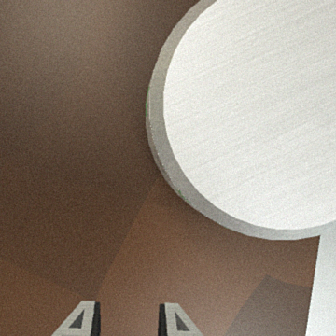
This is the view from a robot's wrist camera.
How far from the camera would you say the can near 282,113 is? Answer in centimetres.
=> approx. 13.9 cm
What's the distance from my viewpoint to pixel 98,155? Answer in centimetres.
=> approx. 16.8 cm
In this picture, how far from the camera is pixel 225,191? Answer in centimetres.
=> approx. 13.7 cm
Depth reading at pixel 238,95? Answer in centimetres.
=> approx. 13.7 cm
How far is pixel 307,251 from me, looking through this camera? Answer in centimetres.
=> approx. 17.7 cm
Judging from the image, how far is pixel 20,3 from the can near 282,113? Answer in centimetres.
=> approx. 10.6 cm
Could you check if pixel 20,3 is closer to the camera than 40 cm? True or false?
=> true
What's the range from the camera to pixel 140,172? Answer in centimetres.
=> approx. 17.0 cm
